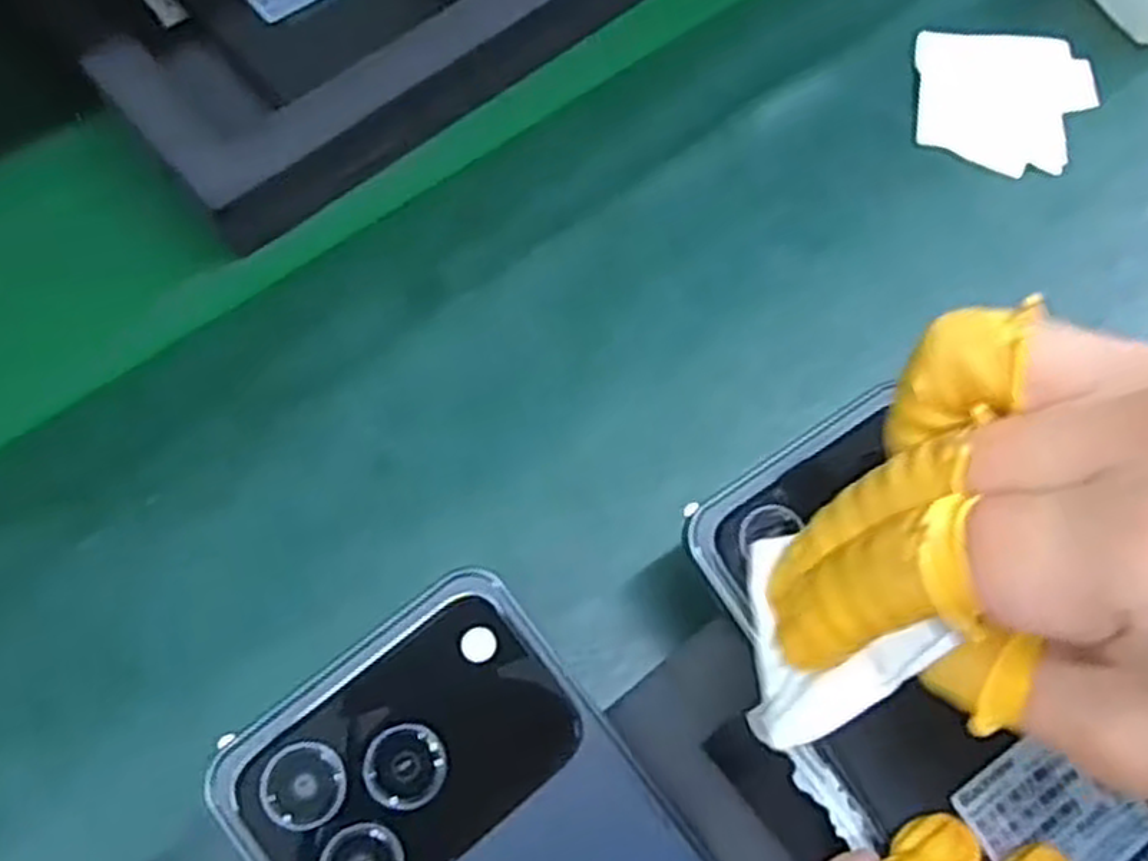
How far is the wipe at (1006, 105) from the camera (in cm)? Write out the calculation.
Endpoints: (916, 105), (1099, 105)
Actual span ≈ 6.6 cm
Span in the image = 1099 − 916 = 183 px
Focal length ≈ 1000 px
Distance = focal length × actual span ÷ span in the image = 1000 × 6.6 ÷ 183 = 36.1 cm
